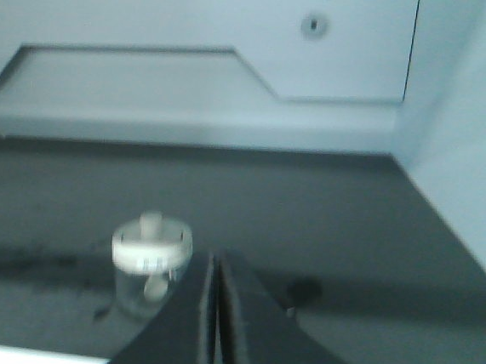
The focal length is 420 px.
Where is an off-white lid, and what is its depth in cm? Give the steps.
Position in the image: (151, 244)
Edges: (112, 243), (191, 243)
Size in pixels = 191 - 112 = 79 px
True size ≈ 7.8 cm
Distance = focal length * true size / size in pixels = 420 * 7.8 / 79 = 41.5 cm
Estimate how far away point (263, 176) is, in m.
0.840
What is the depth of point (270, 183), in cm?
80.5
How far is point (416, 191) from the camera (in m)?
0.762
